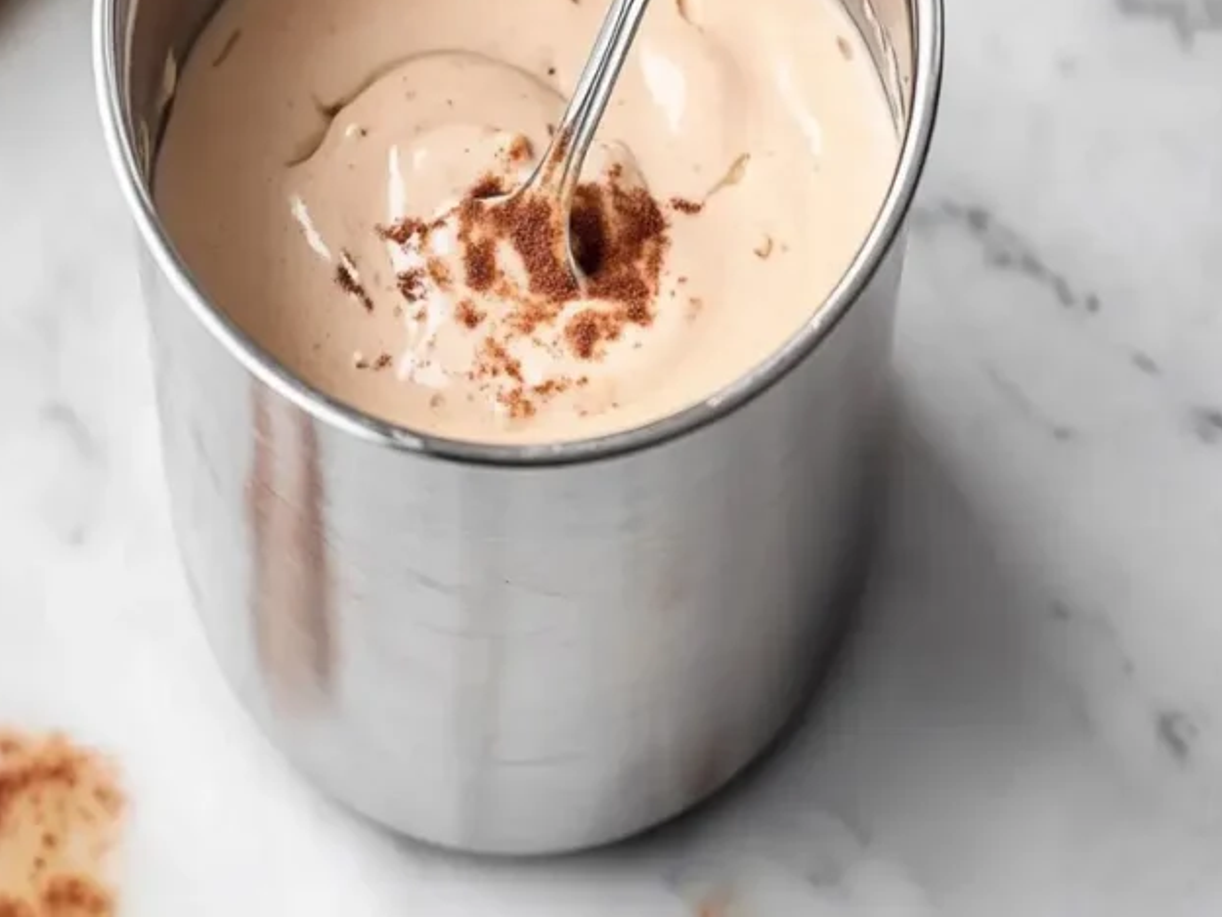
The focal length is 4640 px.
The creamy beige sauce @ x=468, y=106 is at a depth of 0.583 m.
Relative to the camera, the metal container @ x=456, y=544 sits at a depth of 0.527 m.
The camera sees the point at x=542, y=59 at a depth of 0.594 m.
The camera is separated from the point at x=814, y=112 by 0.587 m.
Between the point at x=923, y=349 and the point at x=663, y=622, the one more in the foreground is the point at x=663, y=622.
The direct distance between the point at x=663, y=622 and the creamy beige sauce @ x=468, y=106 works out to 0.074 m.
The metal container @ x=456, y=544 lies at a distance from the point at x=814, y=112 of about 0.090 m.
